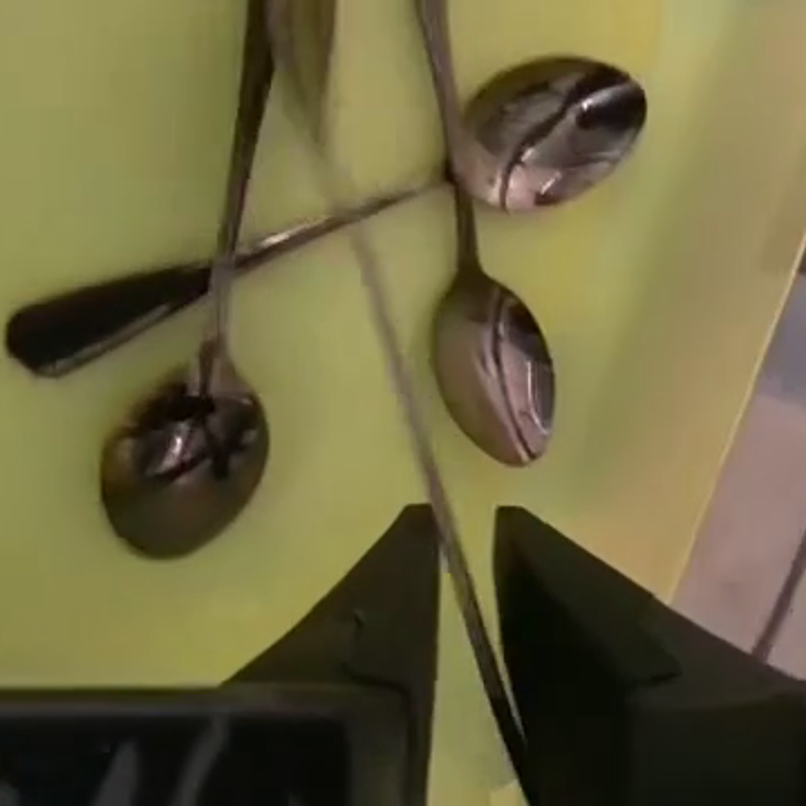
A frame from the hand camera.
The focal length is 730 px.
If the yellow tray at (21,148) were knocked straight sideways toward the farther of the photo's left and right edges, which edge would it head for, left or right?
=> right
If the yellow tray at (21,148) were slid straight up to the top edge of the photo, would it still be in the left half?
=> yes
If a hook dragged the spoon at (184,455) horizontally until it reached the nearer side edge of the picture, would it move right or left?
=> left
